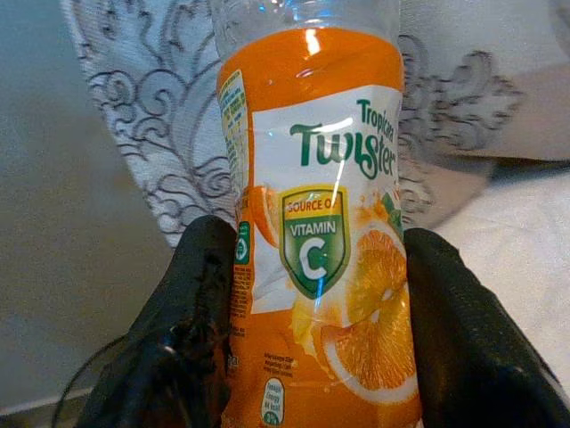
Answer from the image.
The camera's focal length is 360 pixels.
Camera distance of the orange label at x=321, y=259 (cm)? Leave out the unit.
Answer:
7.0
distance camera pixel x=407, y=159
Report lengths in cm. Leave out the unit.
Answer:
26.6
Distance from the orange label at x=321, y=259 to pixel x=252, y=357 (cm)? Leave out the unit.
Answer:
2.4
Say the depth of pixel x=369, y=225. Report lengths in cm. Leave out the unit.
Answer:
7.3
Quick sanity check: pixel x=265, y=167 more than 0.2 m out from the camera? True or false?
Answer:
false
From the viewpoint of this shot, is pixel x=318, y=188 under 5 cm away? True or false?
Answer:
false
